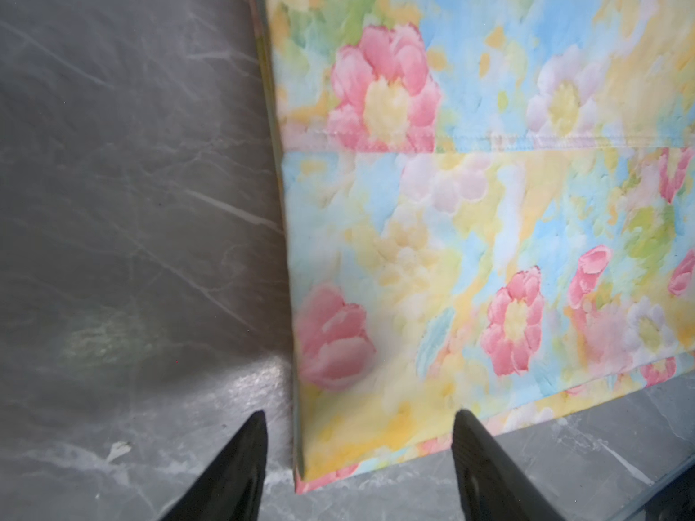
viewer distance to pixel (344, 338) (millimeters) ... 122
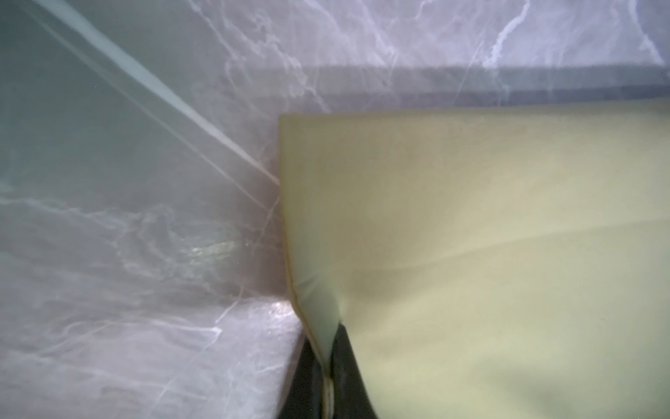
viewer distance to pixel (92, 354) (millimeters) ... 99
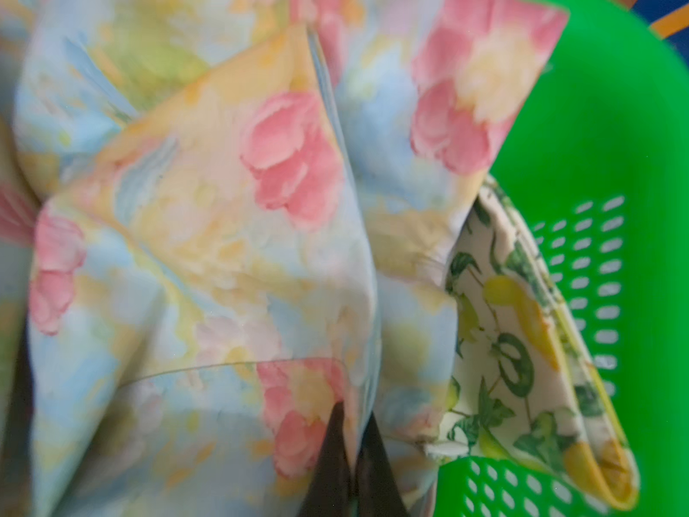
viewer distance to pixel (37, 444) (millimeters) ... 96
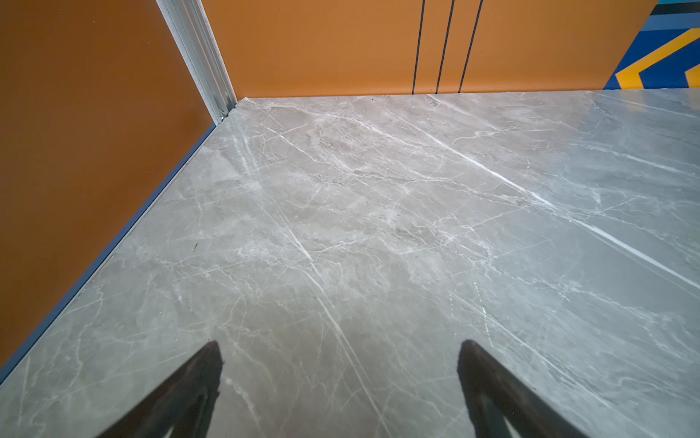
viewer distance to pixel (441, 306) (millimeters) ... 170
